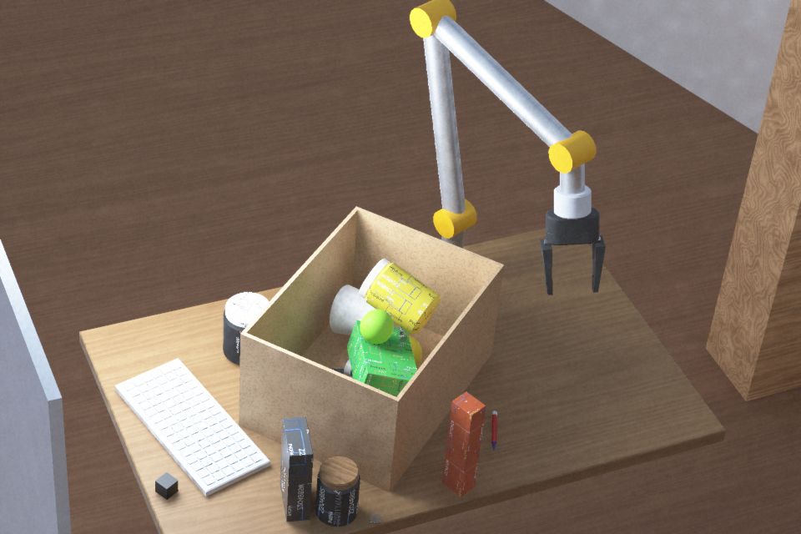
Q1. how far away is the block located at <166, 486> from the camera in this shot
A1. 3.10 metres

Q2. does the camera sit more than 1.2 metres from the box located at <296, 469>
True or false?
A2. True

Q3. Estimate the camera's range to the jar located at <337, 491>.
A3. 3.04 metres

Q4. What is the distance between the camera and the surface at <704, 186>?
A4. 5.41 metres

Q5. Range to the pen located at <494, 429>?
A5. 3.28 metres

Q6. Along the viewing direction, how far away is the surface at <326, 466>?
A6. 3.06 metres

